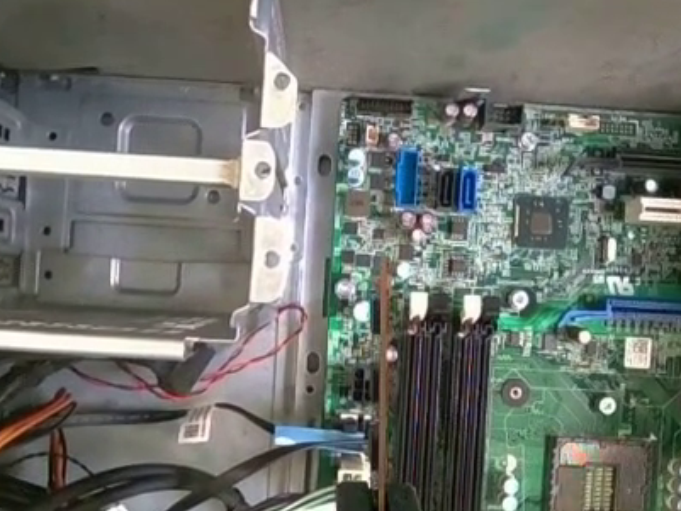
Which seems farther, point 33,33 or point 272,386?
point 272,386

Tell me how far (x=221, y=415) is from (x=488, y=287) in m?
0.13

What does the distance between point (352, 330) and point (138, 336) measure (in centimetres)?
14.1

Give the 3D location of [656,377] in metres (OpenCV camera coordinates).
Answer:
(0.134, 0.052, 0.283)

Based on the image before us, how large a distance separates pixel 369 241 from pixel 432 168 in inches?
1.57

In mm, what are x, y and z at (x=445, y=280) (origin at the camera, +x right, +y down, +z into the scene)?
(44, 11, 281)

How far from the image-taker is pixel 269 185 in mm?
137

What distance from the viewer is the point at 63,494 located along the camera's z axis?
218 millimetres

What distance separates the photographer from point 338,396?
10.87 inches

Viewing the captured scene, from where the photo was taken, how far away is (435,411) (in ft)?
0.90

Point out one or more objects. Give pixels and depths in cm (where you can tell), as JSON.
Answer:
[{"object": "ram", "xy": [382, 376]}, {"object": "metal drive cage", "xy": [7, 189], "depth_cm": 27.4}]

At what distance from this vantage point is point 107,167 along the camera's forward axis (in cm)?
14.0

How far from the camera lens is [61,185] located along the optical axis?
29.0 cm

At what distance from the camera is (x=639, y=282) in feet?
0.94

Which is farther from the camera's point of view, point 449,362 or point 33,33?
point 449,362

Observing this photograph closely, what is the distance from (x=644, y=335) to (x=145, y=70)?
0.23m

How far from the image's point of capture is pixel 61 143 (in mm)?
292

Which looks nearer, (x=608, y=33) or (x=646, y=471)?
(x=608, y=33)
